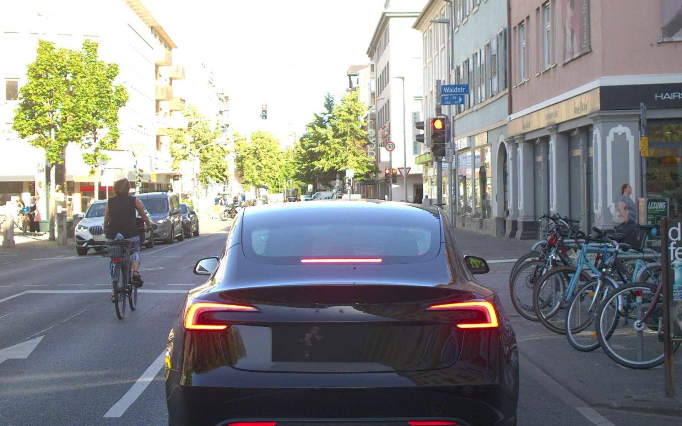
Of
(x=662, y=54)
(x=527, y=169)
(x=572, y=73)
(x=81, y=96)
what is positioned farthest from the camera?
(x=81, y=96)

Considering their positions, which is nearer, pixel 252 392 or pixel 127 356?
pixel 252 392

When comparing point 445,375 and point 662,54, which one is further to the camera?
point 662,54

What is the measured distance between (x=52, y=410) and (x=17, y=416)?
33cm

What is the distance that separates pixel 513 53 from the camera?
41978 mm

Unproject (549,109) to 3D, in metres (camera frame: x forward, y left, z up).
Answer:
(34.50, -5.98, 2.78)

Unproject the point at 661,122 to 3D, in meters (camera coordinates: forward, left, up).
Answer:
(27.21, -7.21, 1.91)

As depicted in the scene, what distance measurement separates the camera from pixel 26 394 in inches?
365

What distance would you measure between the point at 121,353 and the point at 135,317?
3.15 meters

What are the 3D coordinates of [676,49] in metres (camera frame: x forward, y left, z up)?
(26.80, -7.43, 3.48)

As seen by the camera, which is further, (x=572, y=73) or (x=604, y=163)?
(x=572, y=73)

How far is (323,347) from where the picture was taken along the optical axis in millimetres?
5740

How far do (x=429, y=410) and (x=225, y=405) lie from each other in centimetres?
96

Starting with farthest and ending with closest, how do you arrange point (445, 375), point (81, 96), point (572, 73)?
point (81, 96) → point (572, 73) → point (445, 375)

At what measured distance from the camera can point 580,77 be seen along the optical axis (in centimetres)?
3077

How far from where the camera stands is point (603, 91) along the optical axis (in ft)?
91.6

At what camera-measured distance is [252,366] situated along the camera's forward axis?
228 inches

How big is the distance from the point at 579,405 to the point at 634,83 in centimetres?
1930

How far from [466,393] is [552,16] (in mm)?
30032

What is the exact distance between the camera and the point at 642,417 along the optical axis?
327 inches

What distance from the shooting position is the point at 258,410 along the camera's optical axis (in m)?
5.69

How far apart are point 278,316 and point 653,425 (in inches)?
131

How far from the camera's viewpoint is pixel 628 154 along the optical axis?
1064 inches
